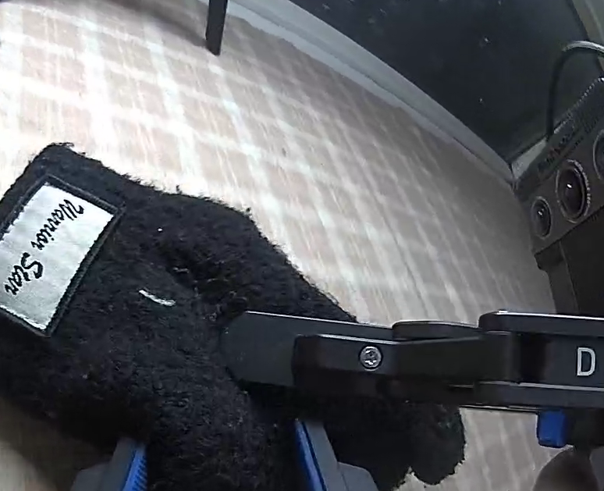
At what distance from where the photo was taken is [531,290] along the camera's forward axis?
1.972 feet

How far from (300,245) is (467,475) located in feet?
0.563

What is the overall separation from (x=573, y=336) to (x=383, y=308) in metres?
0.204

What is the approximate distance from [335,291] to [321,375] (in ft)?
0.492

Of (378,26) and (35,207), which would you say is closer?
(35,207)

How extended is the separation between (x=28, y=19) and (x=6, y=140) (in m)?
0.104

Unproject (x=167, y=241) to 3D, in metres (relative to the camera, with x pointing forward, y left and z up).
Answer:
(0.132, 0.038, 0.001)

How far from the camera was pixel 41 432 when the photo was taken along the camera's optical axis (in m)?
0.116

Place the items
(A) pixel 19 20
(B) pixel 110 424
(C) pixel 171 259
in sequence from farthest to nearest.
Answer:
1. (A) pixel 19 20
2. (C) pixel 171 259
3. (B) pixel 110 424

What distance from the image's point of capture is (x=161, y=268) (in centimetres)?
12.8

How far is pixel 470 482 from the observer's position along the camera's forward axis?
256 millimetres

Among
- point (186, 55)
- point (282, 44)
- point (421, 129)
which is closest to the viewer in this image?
point (186, 55)

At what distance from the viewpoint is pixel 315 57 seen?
1.603 ft

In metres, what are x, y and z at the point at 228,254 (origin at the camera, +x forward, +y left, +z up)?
(0.137, 0.021, -0.003)

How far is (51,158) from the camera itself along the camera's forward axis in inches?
5.12

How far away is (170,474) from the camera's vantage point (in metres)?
0.099

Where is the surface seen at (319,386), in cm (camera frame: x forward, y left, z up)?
(11.1, -0.5, -3.3)

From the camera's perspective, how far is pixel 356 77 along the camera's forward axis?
1.781 feet

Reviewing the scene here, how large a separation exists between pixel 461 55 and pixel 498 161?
0.305 m

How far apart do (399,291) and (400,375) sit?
21.5 cm

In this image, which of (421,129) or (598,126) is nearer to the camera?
(598,126)

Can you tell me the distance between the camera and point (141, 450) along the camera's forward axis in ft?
0.321

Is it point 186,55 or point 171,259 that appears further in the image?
point 186,55
